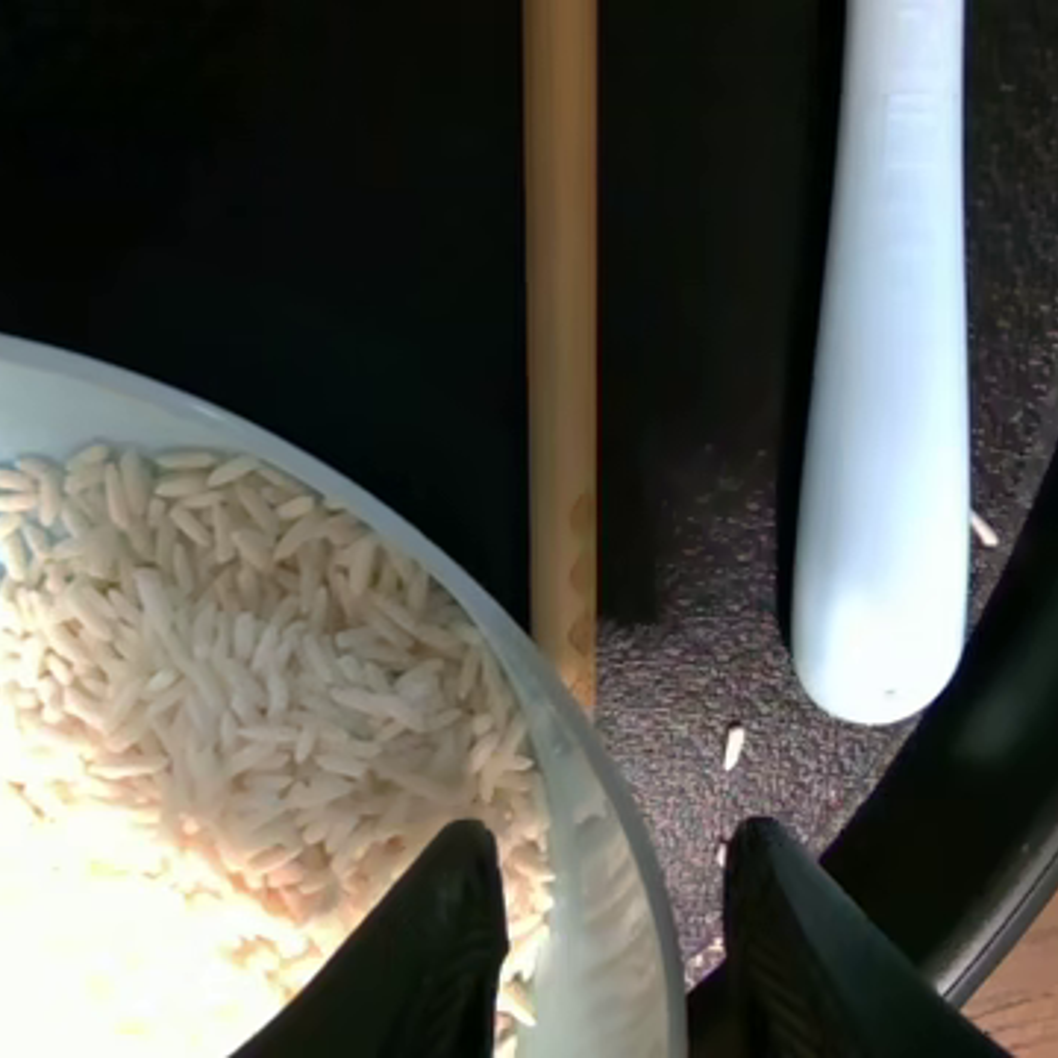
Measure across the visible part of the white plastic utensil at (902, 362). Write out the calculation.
True size ≈ 2.0 cm
Endpoints: (789, 362), (968, 362)
Size in the image = 968 - 789 = 179 px
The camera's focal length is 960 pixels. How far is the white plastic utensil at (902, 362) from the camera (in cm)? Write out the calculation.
Distance from the camera = focal length · true size / size in the image = 960 · 2.0 / 179 = 10.7 cm
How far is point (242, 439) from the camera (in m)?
0.099
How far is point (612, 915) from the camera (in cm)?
10.4
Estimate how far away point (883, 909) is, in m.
0.125
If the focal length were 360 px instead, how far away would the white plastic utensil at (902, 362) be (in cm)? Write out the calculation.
Distance from the camera = focal length · true size / size in the image = 360 · 2.0 / 179 = 4.0 cm
